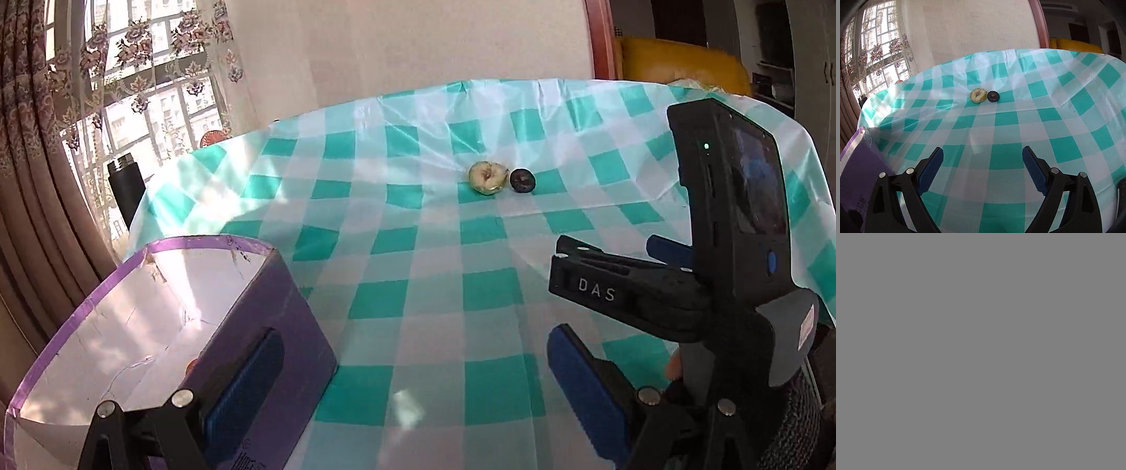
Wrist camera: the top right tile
**What would you say the width of the dark plum at (993, 96) is? In millimeters, please. Just the number.**
42

**Could you tell me how far apart the pale green fruit at (977, 96) and the dark plum at (993, 96) really are? In millimeters, please. Just the number.**
55

